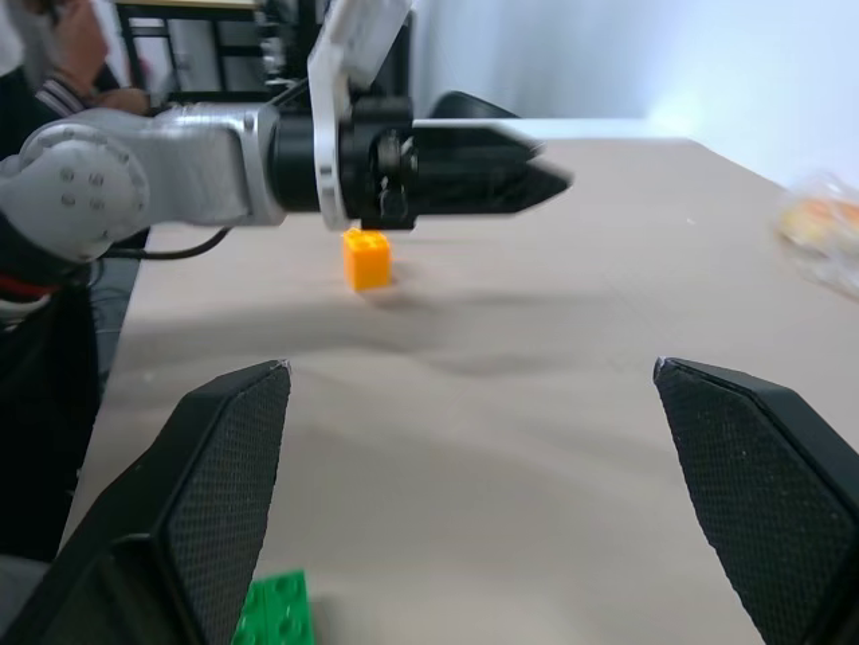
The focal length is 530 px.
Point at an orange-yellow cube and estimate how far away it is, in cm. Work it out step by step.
Pixel: (365, 260)
Endpoints: (344, 261), (392, 258)
Span in pixels = sqrt((392 - 344)**2 + (261 - 258)**2) = 48 px
Actual span ~ 3.7 cm
Distance from the camera = focal length * actual span / span in pixels = 530 * 3.7 / 48 = 40.9 cm
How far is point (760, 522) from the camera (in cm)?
7.2
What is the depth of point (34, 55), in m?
0.87
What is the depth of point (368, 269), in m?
0.41
